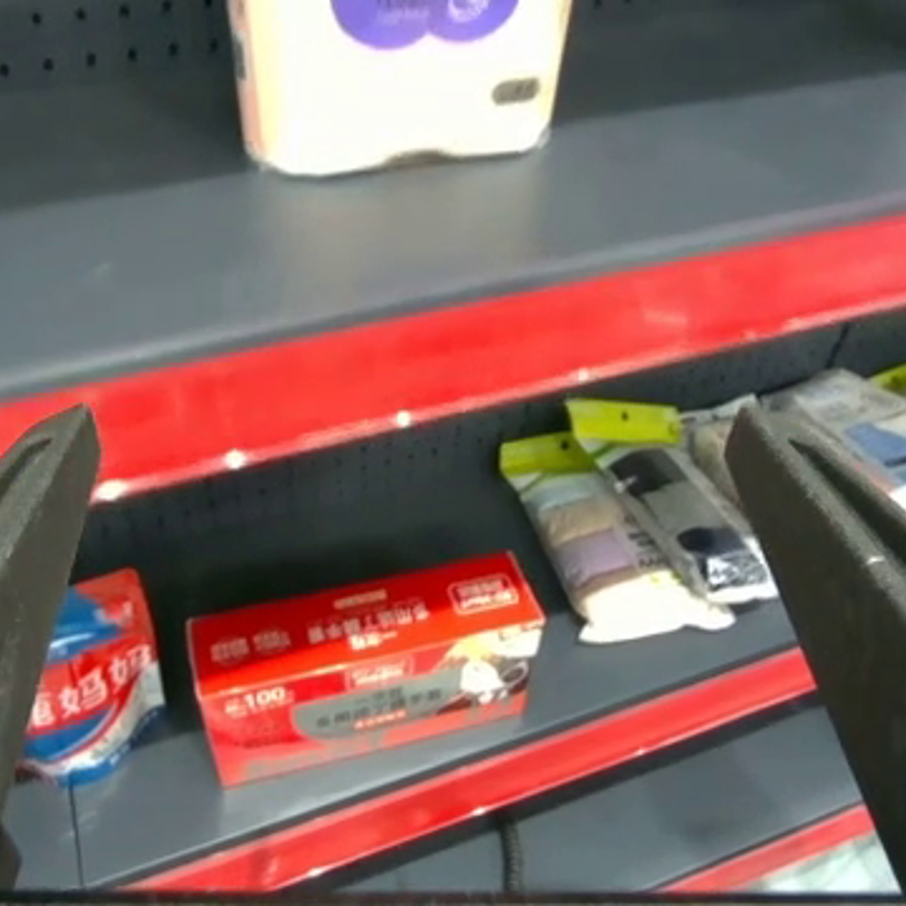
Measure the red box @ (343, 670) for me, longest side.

Around 230mm.

